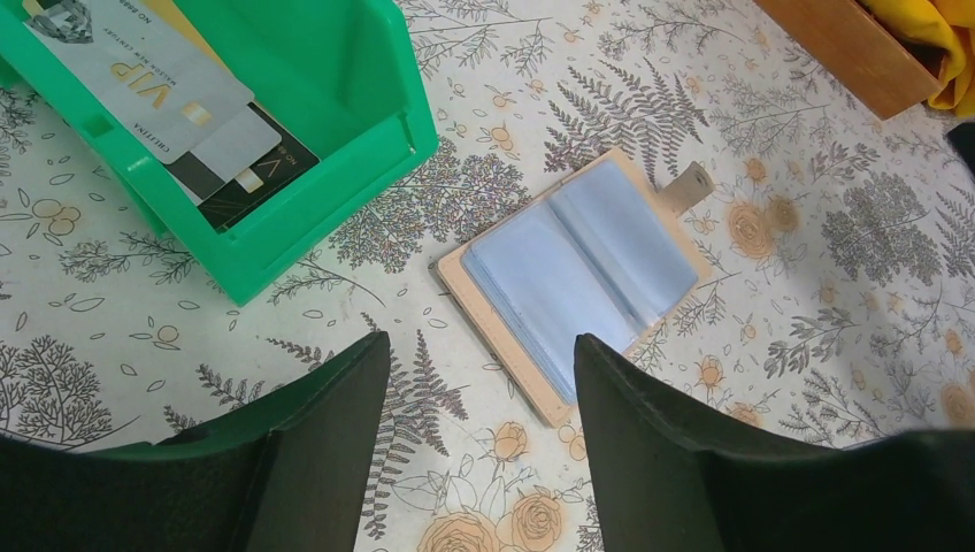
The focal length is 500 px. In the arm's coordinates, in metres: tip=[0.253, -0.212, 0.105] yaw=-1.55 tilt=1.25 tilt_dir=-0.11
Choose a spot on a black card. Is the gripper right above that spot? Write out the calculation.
Black card: at (289, 160)
Going straight down, the gripper lands at: (413, 388)
Error right in the picture ≈ -0.069 m
Error up in the picture ≈ 0.102 m
Picture right, in the arm's axes = (cos(yaw), sin(yaw)) = (cos(-1.55), sin(-1.55)) = (0.021, -1.000)
Picture up, in the arm's axes = (-sin(yaw), cos(yaw)) = (1.000, 0.021)
Move = error right · picture right + error up · picture up = -0.069 · (0.021, -1.000) + 0.102 · (1.000, 0.021) = (0.101, 0.071) m
New position = tip + move = (0.253, -0.212) + (0.101, 0.071) = (0.354, -0.141) m
Distance to move = √(0.101² + 0.071²) = 0.123 m
Lined up (within 0.02 m)? 0.123 ≥ 0.02, so no
